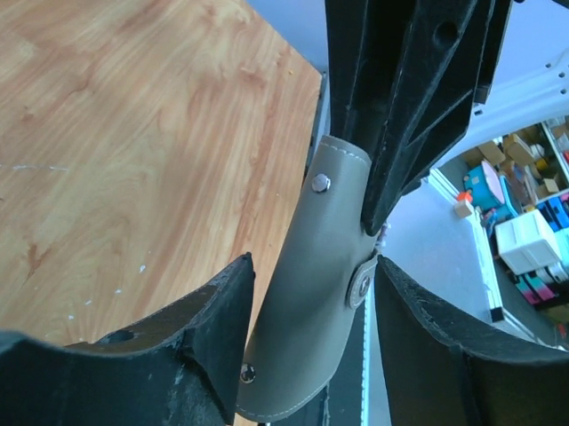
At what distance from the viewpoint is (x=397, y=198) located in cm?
16.4

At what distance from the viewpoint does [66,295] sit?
26.9 centimetres

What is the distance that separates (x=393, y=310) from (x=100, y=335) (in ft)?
0.774

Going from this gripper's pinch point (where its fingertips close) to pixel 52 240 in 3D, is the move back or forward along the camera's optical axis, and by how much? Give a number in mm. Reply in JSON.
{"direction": "forward", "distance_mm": 130}

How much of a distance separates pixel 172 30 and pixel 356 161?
15.81 inches

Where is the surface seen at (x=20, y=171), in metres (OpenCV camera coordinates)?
(-0.184, -0.029, 0.284)

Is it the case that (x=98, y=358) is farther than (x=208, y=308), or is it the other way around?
(x=208, y=308)

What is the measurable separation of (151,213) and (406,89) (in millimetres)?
258

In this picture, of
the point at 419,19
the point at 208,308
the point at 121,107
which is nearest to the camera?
the point at 208,308

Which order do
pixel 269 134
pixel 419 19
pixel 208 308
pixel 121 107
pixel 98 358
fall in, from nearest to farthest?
pixel 98 358 < pixel 208 308 < pixel 419 19 < pixel 121 107 < pixel 269 134

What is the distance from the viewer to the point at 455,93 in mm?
160

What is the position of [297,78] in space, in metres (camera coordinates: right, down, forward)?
(0.022, -0.214, 0.613)

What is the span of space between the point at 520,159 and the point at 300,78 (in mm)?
4500

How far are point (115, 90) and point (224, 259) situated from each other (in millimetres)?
186

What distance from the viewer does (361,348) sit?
0.438 meters

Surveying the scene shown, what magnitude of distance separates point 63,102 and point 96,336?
0.191 meters

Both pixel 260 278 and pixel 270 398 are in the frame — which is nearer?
pixel 270 398

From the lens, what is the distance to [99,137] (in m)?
0.337

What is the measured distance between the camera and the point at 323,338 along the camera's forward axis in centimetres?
14.1

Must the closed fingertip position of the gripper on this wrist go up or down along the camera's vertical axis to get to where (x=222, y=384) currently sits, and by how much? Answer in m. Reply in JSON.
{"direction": "down", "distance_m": 0.022}

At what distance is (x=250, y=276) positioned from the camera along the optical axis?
13.0 cm

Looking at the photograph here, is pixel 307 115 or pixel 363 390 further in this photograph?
pixel 307 115

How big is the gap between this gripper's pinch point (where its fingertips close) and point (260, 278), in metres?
0.247

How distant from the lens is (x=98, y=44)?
1.238ft

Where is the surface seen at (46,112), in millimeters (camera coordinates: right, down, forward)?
(-184, -79, 315)

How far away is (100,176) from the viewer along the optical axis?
32.2 centimetres

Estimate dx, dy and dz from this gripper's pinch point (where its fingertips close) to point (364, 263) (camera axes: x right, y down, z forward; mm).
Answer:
(21, 2, 10)
